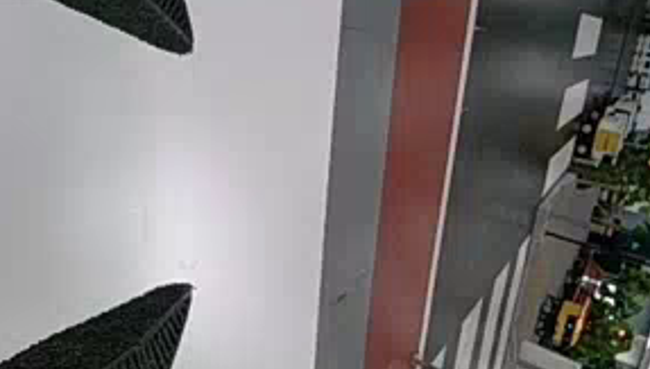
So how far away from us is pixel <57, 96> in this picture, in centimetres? The depth is 28.9 centimetres.
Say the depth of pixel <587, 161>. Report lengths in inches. Estimated at 306.8 inches.
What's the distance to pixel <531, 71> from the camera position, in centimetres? The depth is 426.8 centimetres.
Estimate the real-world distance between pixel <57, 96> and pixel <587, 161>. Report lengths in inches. Straight line: 346.3 inches.
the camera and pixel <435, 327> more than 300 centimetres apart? Yes
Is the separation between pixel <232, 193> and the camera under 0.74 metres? Yes
